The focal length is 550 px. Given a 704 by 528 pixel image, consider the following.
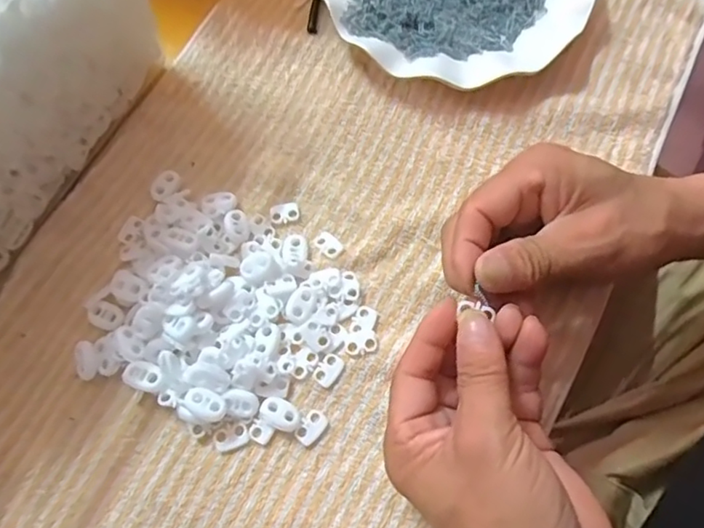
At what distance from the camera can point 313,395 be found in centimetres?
30.9

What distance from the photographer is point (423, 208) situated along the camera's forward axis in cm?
34.7

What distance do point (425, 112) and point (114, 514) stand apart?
30.3 centimetres

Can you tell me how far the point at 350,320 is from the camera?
323 mm

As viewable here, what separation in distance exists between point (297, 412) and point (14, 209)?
196 millimetres

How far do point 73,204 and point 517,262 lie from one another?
0.272 metres

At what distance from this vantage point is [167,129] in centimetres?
37.3

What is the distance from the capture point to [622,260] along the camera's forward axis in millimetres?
257

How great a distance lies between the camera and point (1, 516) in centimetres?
29.2

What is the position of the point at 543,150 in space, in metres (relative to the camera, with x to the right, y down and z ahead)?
(0.093, -0.055, 0.269)

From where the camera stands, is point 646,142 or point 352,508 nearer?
point 352,508

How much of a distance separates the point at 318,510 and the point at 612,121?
0.298 m

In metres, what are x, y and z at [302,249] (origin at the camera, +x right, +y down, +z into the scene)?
(-0.030, -0.009, 0.335)

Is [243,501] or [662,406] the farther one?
[662,406]

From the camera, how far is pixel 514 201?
0.882 ft

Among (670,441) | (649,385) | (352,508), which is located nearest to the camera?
(352,508)

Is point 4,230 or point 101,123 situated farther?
point 101,123

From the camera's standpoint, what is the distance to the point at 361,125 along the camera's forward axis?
0.372 metres

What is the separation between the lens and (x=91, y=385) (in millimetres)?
318

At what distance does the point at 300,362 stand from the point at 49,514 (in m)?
0.153

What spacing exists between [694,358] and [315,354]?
0.824 feet

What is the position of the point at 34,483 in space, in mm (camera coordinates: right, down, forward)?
(-171, 118, 298)

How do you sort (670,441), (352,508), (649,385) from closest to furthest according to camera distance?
(352,508)
(670,441)
(649,385)
